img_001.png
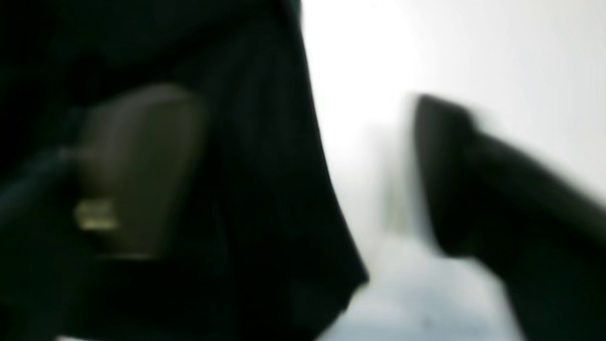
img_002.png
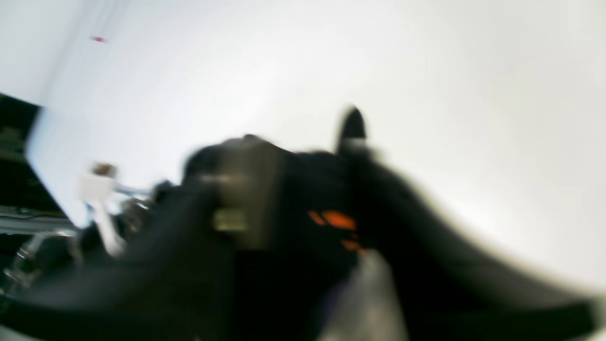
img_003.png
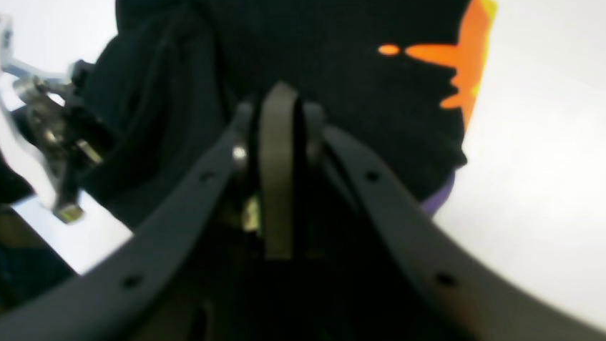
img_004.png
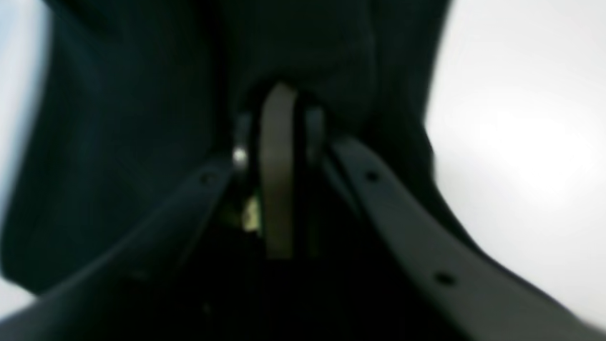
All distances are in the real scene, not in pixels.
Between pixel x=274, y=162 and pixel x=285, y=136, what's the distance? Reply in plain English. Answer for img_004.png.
The segment joining pixel x=274, y=162 and pixel x=285, y=136 has a length of 7 millimeters.

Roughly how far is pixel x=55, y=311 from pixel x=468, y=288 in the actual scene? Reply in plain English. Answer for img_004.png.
distance from pixel x=55, y=311 to pixel x=468, y=288 is roughly 55 millimeters

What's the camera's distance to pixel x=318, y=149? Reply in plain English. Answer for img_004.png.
The z-distance from the camera to pixel x=318, y=149 is 96 millimeters.

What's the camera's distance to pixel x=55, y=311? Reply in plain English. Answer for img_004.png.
The distance from the camera to pixel x=55, y=311 is 51 millimeters.

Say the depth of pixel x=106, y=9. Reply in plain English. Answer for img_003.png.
Pixel x=106, y=9 sits 364 millimeters from the camera.

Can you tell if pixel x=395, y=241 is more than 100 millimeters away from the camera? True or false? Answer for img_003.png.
false

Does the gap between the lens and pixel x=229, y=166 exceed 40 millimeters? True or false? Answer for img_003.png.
true

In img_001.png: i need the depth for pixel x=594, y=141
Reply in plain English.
The estimated depth of pixel x=594, y=141 from the camera is 181 millimeters.

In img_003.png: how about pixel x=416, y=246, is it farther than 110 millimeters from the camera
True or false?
false

